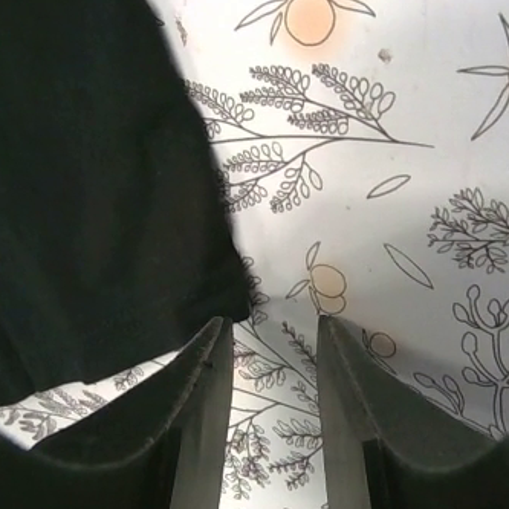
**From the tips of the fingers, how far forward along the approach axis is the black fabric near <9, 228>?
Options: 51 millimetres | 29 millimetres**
51 millimetres

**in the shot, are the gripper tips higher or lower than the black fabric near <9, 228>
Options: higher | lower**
lower

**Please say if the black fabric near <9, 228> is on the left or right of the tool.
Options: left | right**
left

